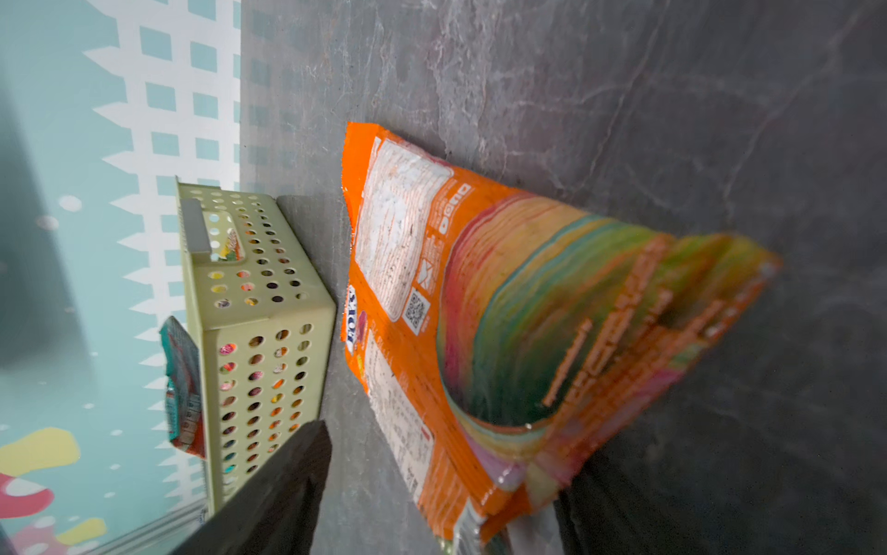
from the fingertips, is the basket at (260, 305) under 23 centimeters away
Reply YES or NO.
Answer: YES
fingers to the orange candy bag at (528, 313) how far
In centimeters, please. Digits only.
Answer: 5.1
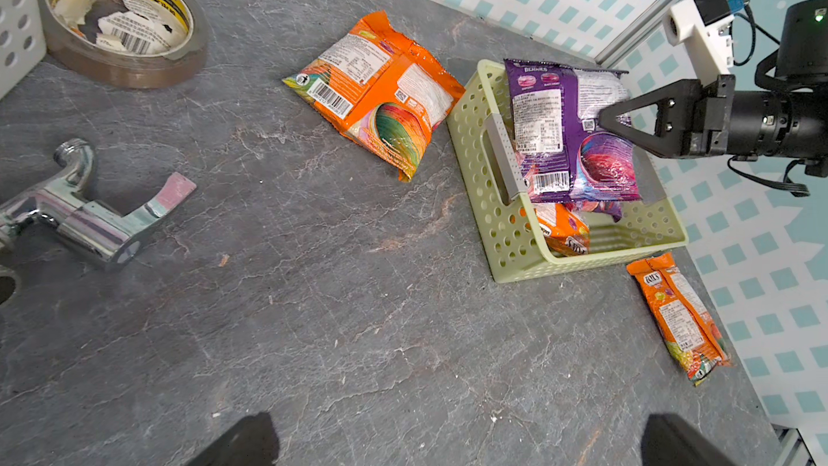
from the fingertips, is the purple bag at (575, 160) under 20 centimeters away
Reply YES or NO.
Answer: NO
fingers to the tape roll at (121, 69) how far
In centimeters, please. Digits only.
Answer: 31.0
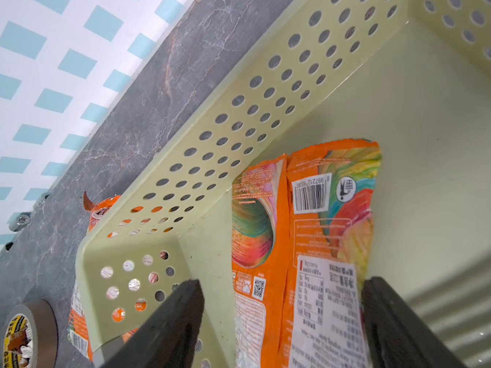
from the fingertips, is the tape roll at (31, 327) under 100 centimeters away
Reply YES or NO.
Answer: YES
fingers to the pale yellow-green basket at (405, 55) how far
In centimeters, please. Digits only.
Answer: 16.8
